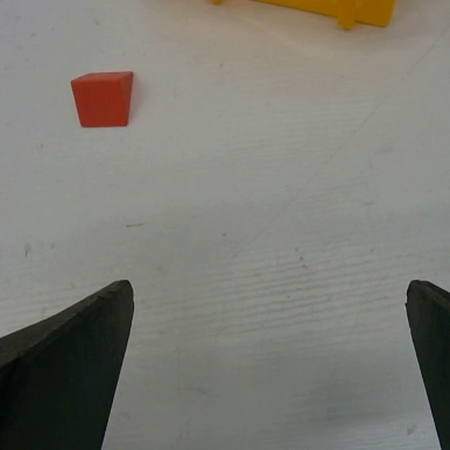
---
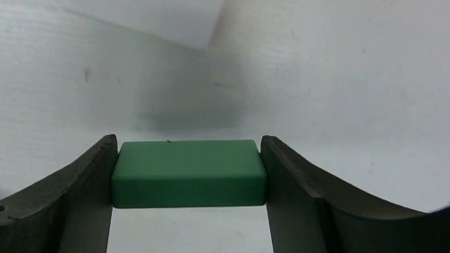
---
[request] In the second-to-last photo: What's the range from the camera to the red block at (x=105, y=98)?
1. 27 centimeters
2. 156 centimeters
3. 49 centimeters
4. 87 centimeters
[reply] 1
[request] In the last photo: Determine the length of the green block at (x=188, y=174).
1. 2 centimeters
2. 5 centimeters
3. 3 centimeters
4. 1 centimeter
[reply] 2
